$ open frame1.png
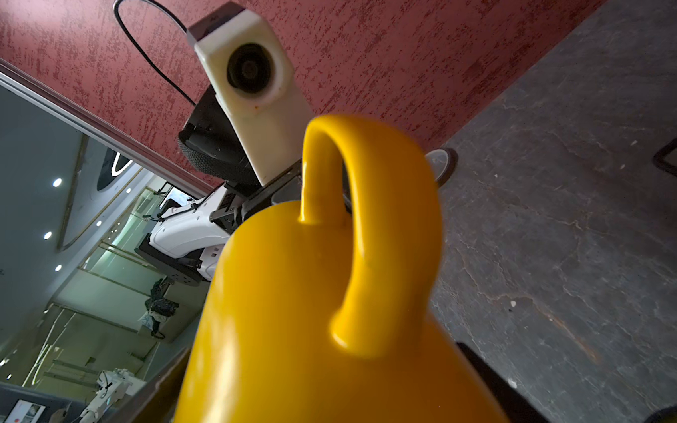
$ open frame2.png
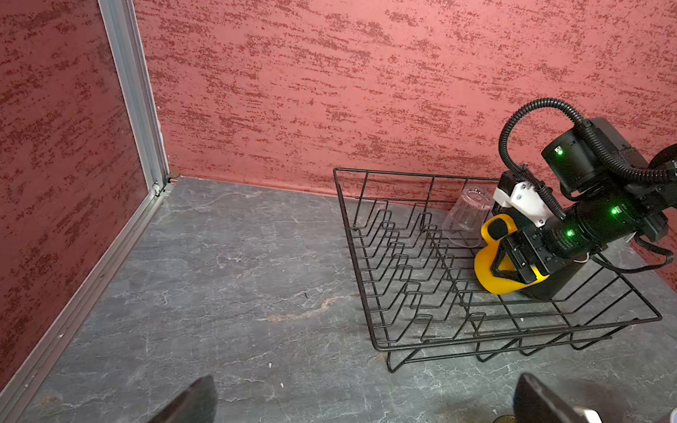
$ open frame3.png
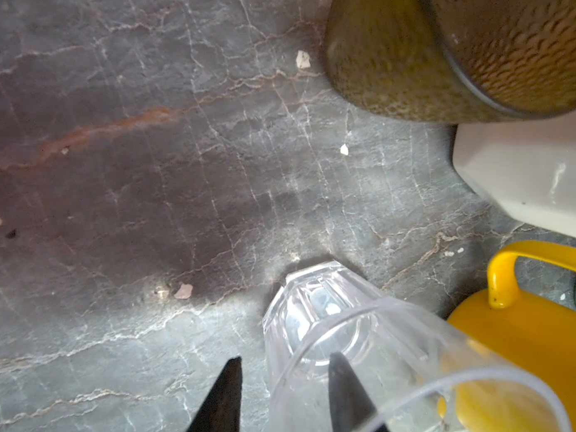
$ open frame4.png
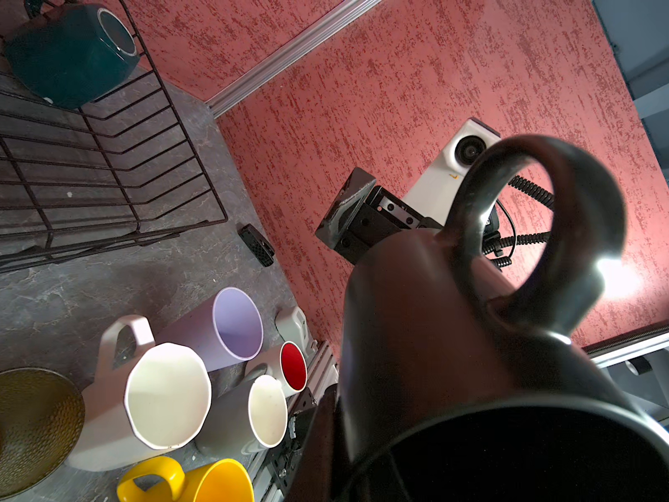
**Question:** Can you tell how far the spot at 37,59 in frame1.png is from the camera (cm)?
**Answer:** Approximately 50.2 centimeters.

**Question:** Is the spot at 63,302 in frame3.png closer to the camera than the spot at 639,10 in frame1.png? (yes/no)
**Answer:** Yes.

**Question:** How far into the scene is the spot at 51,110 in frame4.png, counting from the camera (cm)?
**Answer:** Approximately 38.4 centimeters.

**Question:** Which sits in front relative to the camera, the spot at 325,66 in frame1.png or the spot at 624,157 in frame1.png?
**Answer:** The spot at 624,157 in frame1.png.

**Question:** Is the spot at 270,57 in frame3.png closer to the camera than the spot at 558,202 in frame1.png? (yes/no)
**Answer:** Yes.

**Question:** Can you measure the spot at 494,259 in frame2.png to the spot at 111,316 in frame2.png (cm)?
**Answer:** Approximately 54.8 centimeters.

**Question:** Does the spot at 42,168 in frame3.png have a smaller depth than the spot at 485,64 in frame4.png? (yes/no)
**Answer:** Yes.

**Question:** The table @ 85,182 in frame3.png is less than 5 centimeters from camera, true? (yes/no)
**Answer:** No.

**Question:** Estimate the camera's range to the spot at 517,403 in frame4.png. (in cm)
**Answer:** Approximately 5.3 centimeters.

